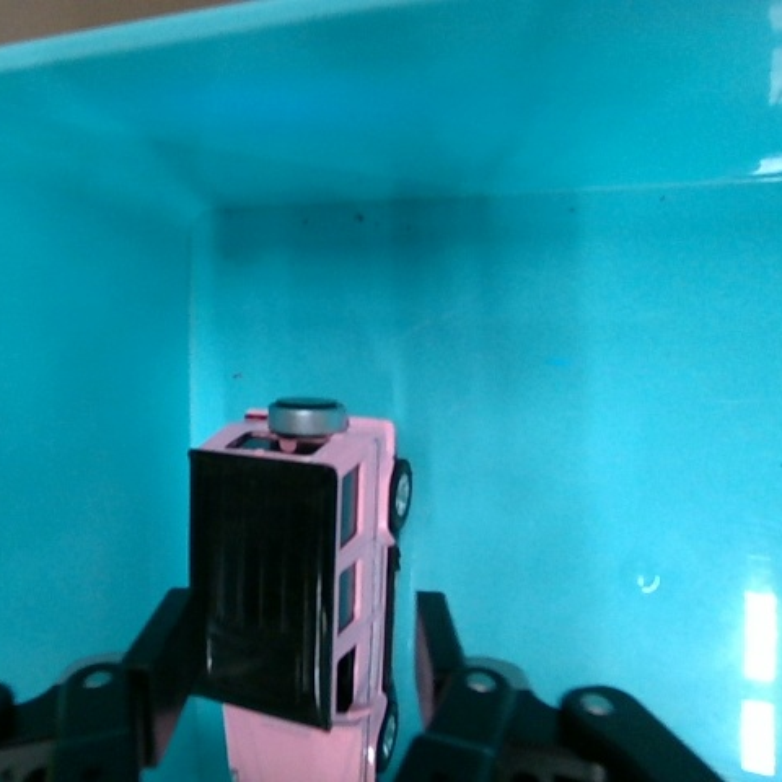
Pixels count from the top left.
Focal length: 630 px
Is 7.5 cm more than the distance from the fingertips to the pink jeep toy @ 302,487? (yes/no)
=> Yes
